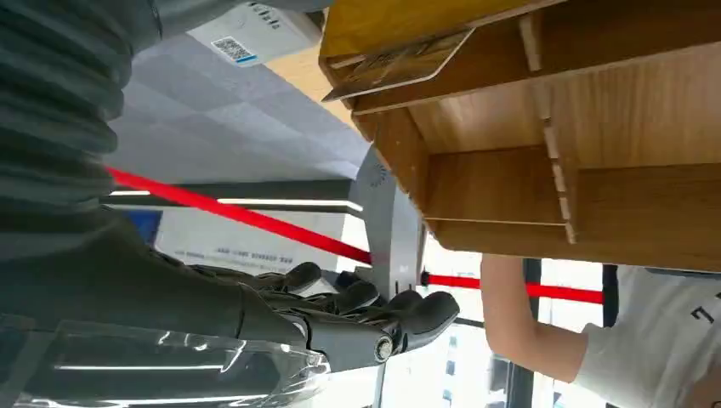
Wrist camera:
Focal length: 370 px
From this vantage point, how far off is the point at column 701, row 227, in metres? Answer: 0.207
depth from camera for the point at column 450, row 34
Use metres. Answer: 0.157
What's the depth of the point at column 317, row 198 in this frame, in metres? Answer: 3.579
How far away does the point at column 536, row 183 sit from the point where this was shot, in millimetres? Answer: 243
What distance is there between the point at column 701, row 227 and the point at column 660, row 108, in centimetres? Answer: 7.3
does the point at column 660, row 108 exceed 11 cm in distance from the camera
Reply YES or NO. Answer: YES.
